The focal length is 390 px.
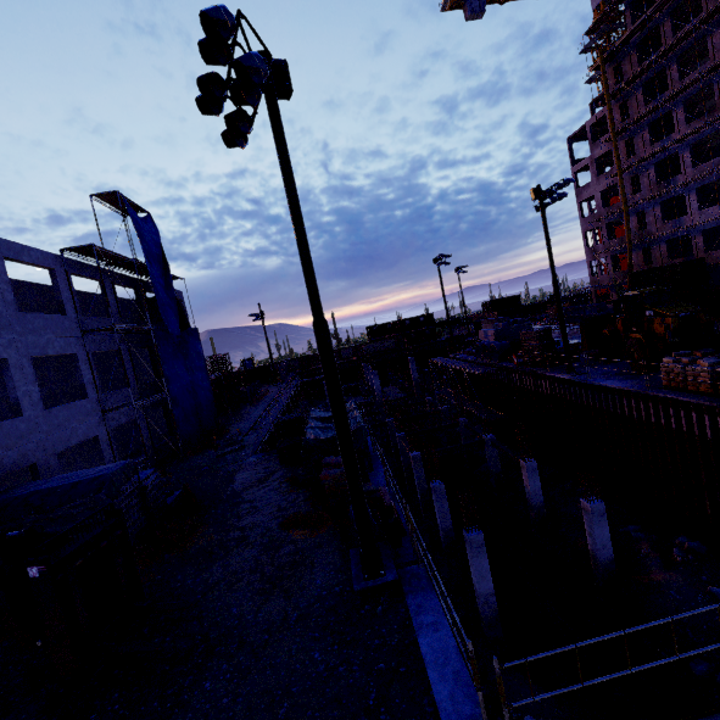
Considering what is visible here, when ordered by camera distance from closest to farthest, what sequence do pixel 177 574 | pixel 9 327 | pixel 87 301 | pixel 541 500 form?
pixel 177 574 < pixel 9 327 < pixel 541 500 < pixel 87 301

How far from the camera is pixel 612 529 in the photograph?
1822 centimetres

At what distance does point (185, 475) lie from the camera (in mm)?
19707

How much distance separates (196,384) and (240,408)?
10883mm

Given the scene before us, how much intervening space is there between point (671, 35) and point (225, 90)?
48.4 meters

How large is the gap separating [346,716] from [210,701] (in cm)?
242

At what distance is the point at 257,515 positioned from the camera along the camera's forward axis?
1319 cm

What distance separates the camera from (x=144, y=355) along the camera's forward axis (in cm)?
3351

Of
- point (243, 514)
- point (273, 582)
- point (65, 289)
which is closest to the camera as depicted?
point (273, 582)

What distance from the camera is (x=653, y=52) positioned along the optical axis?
39907 millimetres

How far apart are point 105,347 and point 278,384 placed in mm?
32464

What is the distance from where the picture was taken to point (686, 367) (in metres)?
16.0

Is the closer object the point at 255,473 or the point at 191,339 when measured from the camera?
the point at 255,473

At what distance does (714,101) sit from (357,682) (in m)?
57.6

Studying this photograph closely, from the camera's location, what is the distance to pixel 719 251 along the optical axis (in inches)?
1412

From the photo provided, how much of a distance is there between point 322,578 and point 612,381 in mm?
18159

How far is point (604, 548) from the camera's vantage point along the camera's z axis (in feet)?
51.0

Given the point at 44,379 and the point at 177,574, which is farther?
the point at 44,379

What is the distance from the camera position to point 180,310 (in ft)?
87.9

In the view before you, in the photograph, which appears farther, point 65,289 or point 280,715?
point 65,289

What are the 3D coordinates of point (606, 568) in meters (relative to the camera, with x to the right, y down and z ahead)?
(9.76, 8.24, 15.62)

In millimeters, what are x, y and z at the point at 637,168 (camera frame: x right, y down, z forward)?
(30365, -20928, 42260)

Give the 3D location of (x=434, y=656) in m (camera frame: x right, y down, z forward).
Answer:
(1.21, 4.81, 6.43)
